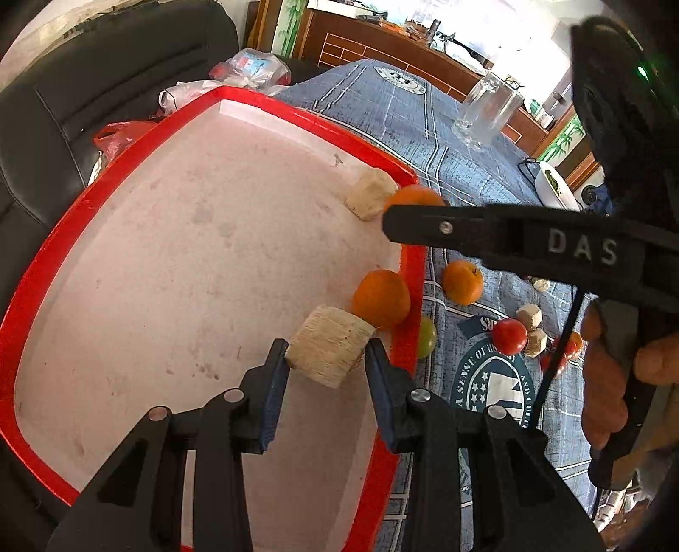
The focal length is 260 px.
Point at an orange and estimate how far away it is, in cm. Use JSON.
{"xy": [380, 301], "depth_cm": 13.8}
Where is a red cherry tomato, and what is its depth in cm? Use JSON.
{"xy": [510, 336], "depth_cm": 17.1}
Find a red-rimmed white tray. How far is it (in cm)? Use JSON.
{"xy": [208, 240], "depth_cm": 14.2}
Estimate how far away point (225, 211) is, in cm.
15.5
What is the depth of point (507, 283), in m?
0.226
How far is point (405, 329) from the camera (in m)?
0.145
